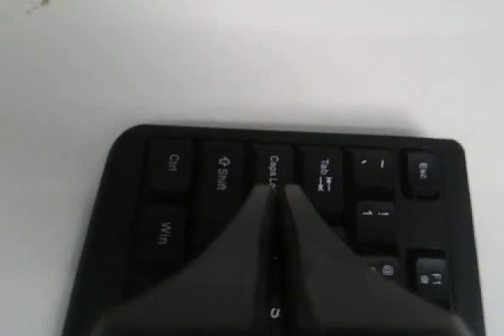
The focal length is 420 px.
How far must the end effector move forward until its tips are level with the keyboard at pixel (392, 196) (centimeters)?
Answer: 3.4 cm
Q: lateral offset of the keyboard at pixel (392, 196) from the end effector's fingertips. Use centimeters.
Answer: 4.3 cm right
